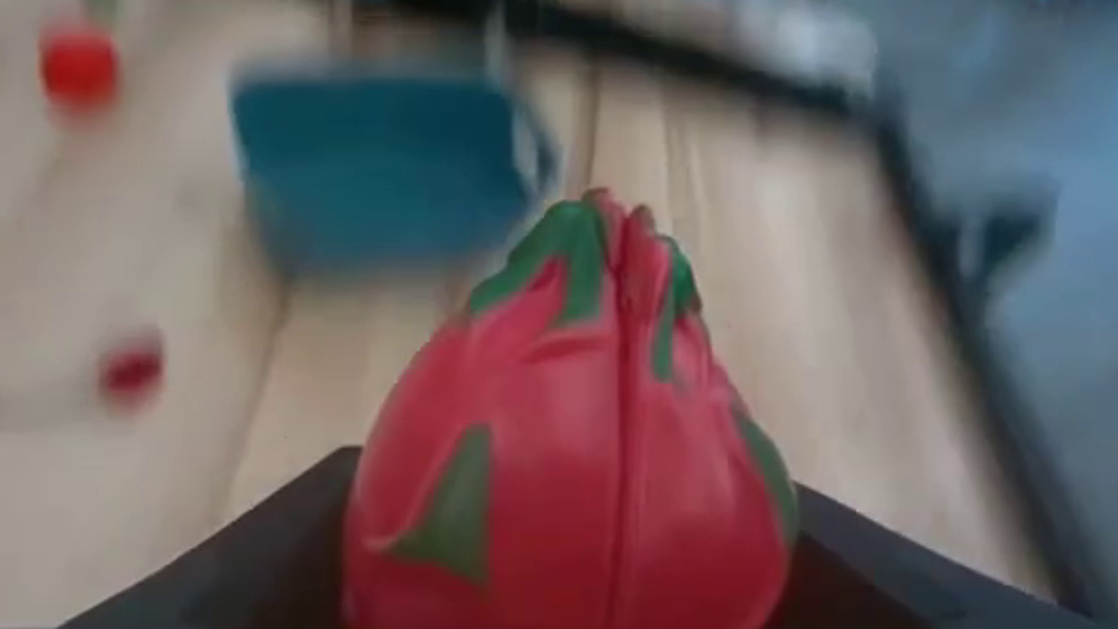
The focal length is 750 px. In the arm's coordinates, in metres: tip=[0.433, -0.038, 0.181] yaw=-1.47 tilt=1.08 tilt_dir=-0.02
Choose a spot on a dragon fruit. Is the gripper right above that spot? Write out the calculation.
Dragon fruit: pixel (568, 487)
Spot straight below the gripper: (537, 470)
Error right in the picture ≈ -0.008 m (as if seen from straight overhead; perspective puts the point's pixel right of the landing spot)
Error up in the picture ≈ -0.022 m
Picture right, in the arm's axes = (cos(yaw), sin(yaw)) = (cos(-1.47), sin(-1.47)) = (0.101, -0.995)
Picture up, in the arm's axes = (-sin(yaw), cos(yaw)) = (0.995, 0.101)
Move = error right × picture right + error up × picture up = -0.008 × (0.101, -0.995) + (-0.022) × (0.995, 0.101) = (-0.023, 0.006) m
Goal = tip + move = (0.433, -0.038) + (-0.023, 0.006) = (0.410, -0.032) m
Length of the move = √((-0.023)² + 0.006²) = 0.024 m
Lined up (within 0.02 m)? 0.024 ≥ 0.02, so no
